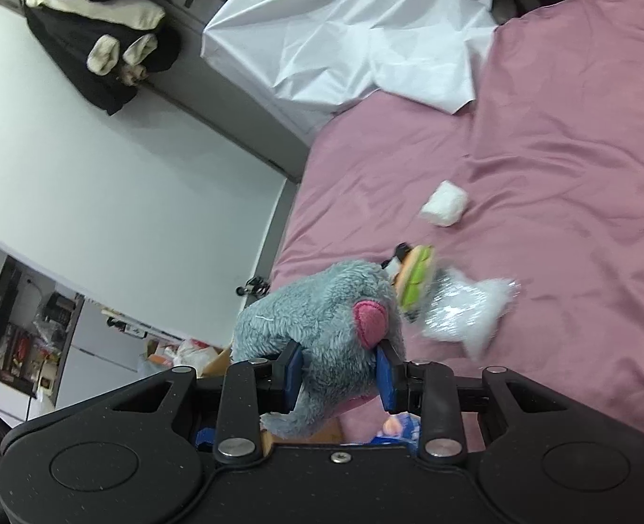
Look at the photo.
[INFO] the burger plush near (416,273) z distance from camera (meters): 0.285
[INFO] straight-line distance the spot at pixel (584,264) to the blue packet near (400,427) (meters): 0.199
[INFO] depth at the spot at pixel (186,32) (meters): 1.031
[INFO] camera-to-spot at pixel (592,286) distance (meters): 0.195
[INFO] further back: the blue packet near (400,427) or the spot at pixel (352,433): spot at pixel (352,433)
